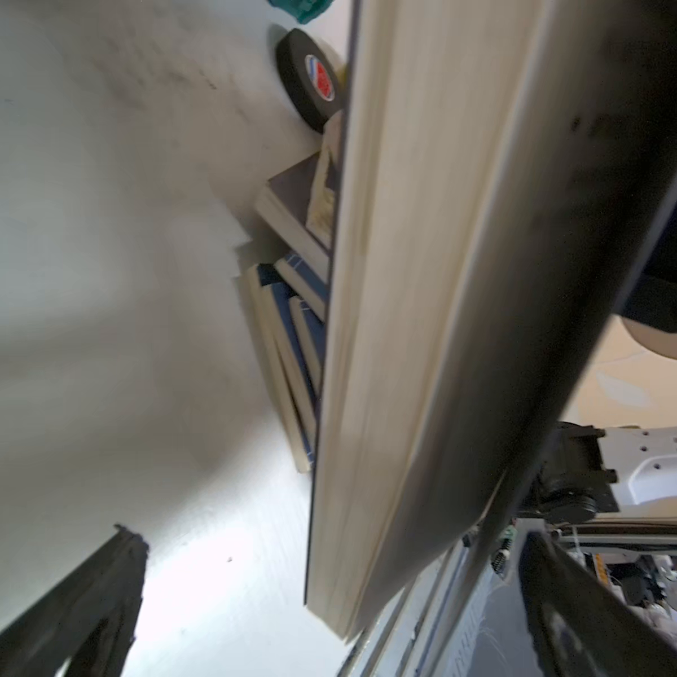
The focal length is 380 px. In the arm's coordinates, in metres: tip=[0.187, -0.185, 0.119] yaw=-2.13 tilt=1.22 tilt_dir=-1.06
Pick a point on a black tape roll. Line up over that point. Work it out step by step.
Black tape roll: pixel (311, 82)
Spot straight below the gripper: (120, 554)
Offset right in the picture: about 0.063 m
Offset up in the picture: about 0.366 m
Picture right, in the arm's axes = (cos(yaw), sin(yaw)) = (cos(-2.13), sin(-2.13)) = (-0.531, -0.848)
Picture up, in the arm's axes = (-sin(yaw), cos(yaw)) = (0.848, -0.531)
Move = offset right * picture right + offset up * picture up = 0.063 * (-0.531, -0.848) + 0.366 * (0.848, -0.531) = (0.277, -0.248) m
New position = tip + move = (0.187, -0.185) + (0.277, -0.248) = (0.464, -0.433) m
Length of the move = sqrt(0.277^2 + (-0.248)^2) = 0.372 m
Already lined up (within 0.02 m)? 0.372 >= 0.02, so no
